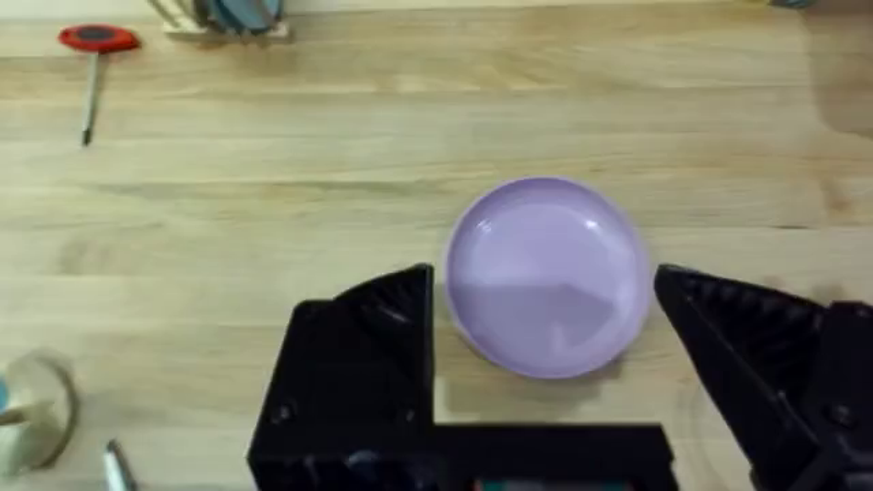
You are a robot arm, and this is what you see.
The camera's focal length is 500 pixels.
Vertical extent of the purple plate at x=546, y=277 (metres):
0.018
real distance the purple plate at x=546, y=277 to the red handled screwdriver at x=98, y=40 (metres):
0.509
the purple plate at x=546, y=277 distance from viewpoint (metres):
0.445
